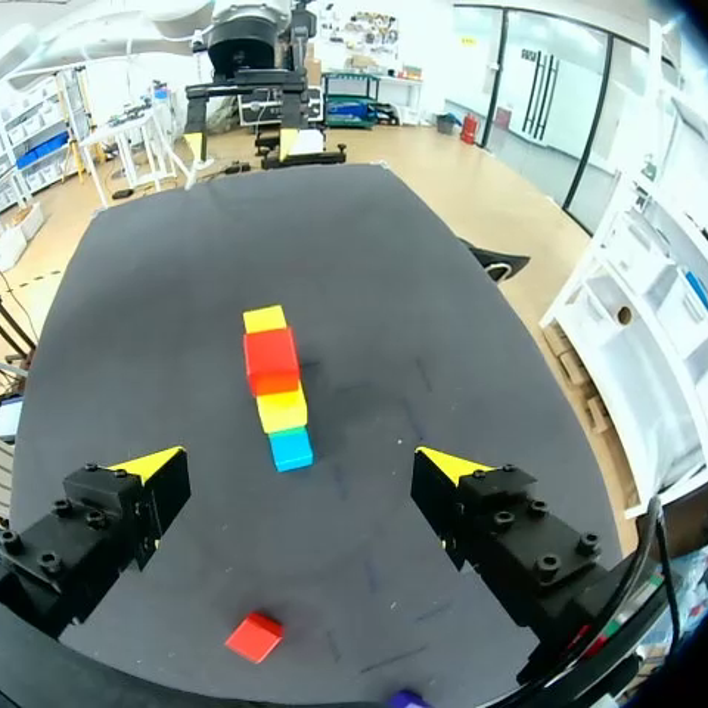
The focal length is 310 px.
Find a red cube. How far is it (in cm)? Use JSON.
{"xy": [270, 357], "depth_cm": 18.0}
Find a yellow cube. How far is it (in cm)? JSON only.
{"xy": [283, 412], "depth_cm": 19.8}
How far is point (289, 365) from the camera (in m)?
0.18
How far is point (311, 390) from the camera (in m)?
0.30
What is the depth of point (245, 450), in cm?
26.3
